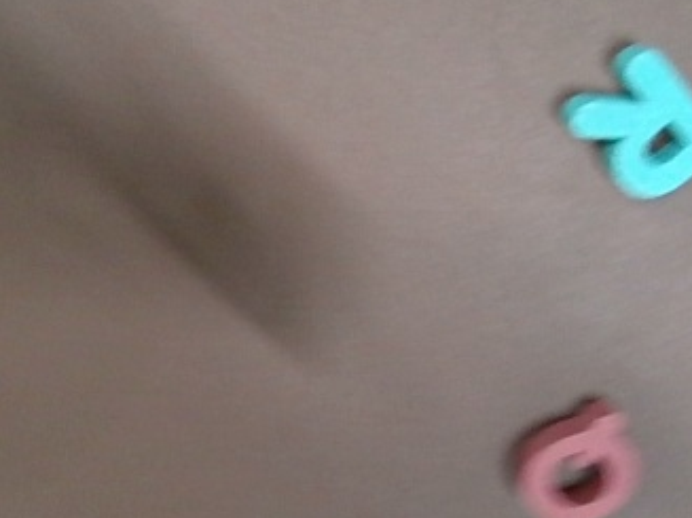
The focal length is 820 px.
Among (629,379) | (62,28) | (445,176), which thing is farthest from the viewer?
(629,379)

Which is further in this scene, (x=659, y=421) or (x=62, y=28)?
(x=659, y=421)

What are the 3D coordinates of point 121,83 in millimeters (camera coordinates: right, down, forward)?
(-53, -41, 193)

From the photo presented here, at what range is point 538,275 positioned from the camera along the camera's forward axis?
0.221m

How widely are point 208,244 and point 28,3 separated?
7.0 cm

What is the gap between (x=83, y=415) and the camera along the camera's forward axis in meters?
0.222

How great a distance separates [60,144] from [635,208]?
146 millimetres

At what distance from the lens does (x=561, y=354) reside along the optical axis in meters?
0.230

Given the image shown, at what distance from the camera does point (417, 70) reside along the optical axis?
20.0cm

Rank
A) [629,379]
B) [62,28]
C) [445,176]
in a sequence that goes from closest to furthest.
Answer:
1. [62,28]
2. [445,176]
3. [629,379]

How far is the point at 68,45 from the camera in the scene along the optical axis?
189 millimetres

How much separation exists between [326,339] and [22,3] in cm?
11.1

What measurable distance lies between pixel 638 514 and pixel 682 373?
0.049 m

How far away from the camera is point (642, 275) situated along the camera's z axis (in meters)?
0.224

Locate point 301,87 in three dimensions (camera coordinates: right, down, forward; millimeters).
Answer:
(-11, -41, 198)

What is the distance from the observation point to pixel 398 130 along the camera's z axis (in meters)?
0.204

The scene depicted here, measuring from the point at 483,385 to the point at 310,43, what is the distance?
0.105m

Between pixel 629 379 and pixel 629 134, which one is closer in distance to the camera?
pixel 629 134

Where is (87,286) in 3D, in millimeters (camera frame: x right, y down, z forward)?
(-67, 7, 209)

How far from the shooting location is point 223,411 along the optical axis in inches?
8.88

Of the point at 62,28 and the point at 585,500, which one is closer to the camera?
the point at 62,28

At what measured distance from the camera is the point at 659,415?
0.787ft
